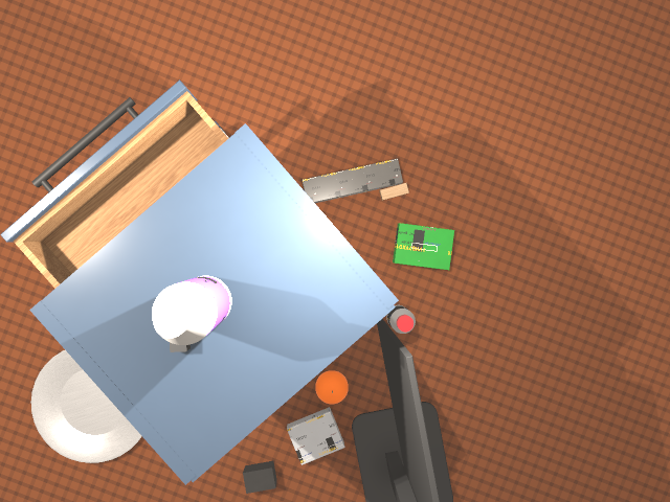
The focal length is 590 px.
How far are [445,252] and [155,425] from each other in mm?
639

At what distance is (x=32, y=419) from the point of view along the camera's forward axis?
114.4cm

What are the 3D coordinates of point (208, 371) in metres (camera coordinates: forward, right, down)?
(0.694, -0.148, 0.142)

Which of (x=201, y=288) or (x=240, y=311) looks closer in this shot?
(x=201, y=288)

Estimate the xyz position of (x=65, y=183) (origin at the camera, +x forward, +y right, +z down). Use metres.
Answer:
(0.703, -0.321, -0.080)

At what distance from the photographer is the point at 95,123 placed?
113.6 centimetres

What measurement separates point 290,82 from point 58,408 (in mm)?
774

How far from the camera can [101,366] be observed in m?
0.690

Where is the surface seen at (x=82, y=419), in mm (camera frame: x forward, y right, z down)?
(1143, -489, 327)

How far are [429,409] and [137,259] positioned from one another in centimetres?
69.2

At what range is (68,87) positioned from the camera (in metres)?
1.133

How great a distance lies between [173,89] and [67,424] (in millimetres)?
758

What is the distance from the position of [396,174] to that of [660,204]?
53.0 cm

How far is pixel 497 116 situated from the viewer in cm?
115.7

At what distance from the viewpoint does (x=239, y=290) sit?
2.274ft

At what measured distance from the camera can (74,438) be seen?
113.8 cm

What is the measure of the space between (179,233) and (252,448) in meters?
0.620

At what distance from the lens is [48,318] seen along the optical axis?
2.254 feet

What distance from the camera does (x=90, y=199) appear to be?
765 mm
